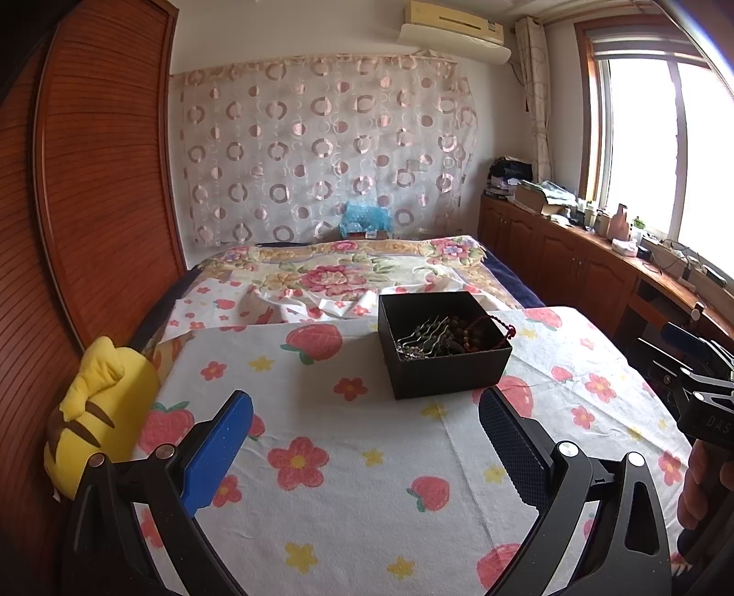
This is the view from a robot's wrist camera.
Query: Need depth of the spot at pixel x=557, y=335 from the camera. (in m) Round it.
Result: 0.38 m.
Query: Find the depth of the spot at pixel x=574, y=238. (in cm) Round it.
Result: 121 cm.
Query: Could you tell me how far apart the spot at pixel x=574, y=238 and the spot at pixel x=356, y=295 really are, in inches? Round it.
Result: 49 in.
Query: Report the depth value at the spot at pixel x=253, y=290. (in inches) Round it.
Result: 38 in.
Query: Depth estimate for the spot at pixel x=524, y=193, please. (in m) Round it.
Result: 1.59 m.
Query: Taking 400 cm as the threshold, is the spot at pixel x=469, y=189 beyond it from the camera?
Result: No.
